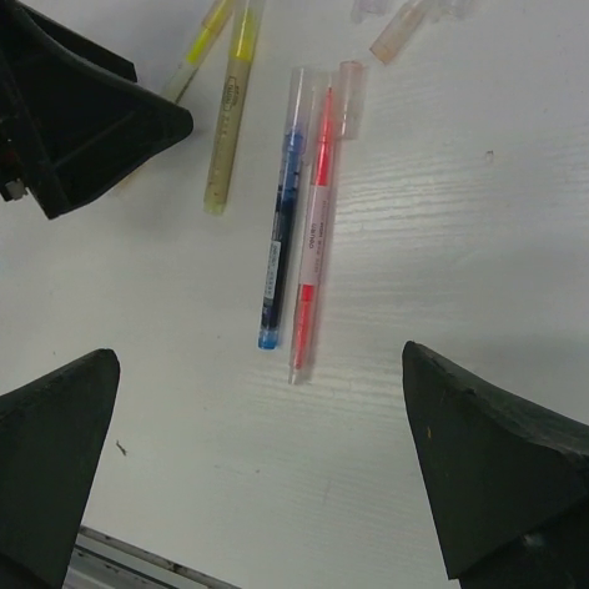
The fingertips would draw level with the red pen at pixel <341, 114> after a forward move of 13.0 centimetres.
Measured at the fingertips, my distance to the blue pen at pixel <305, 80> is 15.2 centimetres.
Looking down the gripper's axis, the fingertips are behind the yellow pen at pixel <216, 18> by 19.5 centimetres.
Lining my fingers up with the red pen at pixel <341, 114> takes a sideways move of 3.6 centimetres right.
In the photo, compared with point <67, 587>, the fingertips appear higher.
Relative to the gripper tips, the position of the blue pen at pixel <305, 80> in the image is higher.
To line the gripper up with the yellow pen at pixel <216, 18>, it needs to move 2.5 centimetres left.
